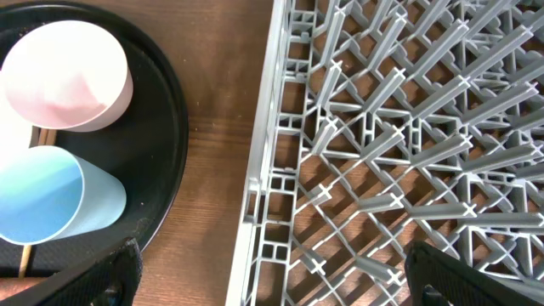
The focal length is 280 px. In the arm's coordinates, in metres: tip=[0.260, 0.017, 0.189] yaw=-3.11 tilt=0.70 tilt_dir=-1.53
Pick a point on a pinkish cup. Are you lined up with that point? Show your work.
Pinkish cup: pixel (66, 84)
Going straight down, the gripper lands at: (272, 237)
Offset right in the picture ≈ -0.243 m
Offset up in the picture ≈ 0.171 m
Picture right, in the arm's axes = (cos(yaw), sin(yaw)) = (cos(-3.11), sin(-3.11)) = (-1.000, -0.032)
Picture up, in the arm's axes = (-sin(yaw), cos(yaw)) = (0.032, -1.000)
Move = offset right × picture right + offset up × picture up = -0.243 × (-1.000, -0.032) + 0.171 × (0.032, -1.000) = (0.248, -0.163) m
Target = tip + move = (0.260, 0.017) + (0.248, -0.163) = (0.508, -0.146) m
Distance to move = √(0.248² + (-0.163)²) = 0.297 m
Lined up (within 0.02 m)? 0.297 ≥ 0.02, so no
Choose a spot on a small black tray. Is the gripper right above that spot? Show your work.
Small black tray: pixel (137, 149)
Going straight down, the gripper lands at: (272, 237)
Offset right in the picture ≈ -0.152 m
Offset up in the picture ≈ 0.094 m
Picture right, in the arm's axes = (cos(yaw), sin(yaw)) = (cos(-3.11), sin(-3.11)) = (-1.000, -0.032)
Picture up, in the arm's axes = (-sin(yaw), cos(yaw)) = (0.032, -1.000)
Move = offset right × picture right + offset up × picture up = -0.152 × (-1.000, -0.032) + 0.094 × (0.032, -1.000) = (0.155, -0.089) m
Target = tip + move = (0.260, 0.017) + (0.155, -0.089) = (0.415, -0.072) m
Distance to move = √(0.155² + (-0.089)²) = 0.179 m
Lined up (within 0.02 m)? 0.179 ≥ 0.02, so no
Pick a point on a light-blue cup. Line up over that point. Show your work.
Light-blue cup: pixel (63, 198)
Going straight down, the gripper lands at: (272, 237)
Offset right in the picture ≈ -0.205 m
Offset up in the picture ≈ 0.035 m
Picture right, in the arm's axes = (cos(yaw), sin(yaw)) = (cos(-3.11), sin(-3.11)) = (-1.000, -0.032)
Picture up, in the arm's axes = (-sin(yaw), cos(yaw)) = (0.032, -1.000)
Move = offset right × picture right + offset up × picture up = -0.205 × (-1.000, -0.032) + 0.035 × (0.032, -1.000) = (0.206, -0.028) m
Target = tip + move = (0.260, 0.017) + (0.206, -0.028) = (0.466, -0.011) m
Distance to move = √(0.206² + (-0.028)²) = 0.208 m
Lined up to begin with (within 0.02 m)? 0.208 ≥ 0.02, so no
